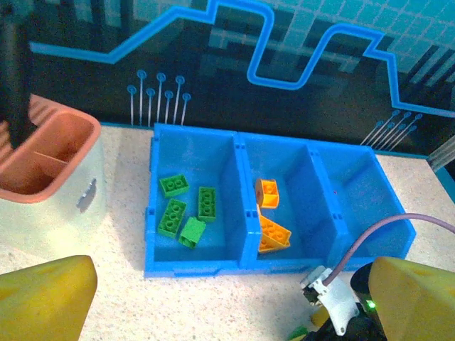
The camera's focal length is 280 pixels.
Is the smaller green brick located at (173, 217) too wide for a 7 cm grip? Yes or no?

no

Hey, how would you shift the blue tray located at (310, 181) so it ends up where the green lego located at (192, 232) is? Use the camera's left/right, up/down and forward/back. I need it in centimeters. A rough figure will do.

left 22 cm, down 8 cm, back 7 cm

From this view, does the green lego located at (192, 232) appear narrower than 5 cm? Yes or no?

yes

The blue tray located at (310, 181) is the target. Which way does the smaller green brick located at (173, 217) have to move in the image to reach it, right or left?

right

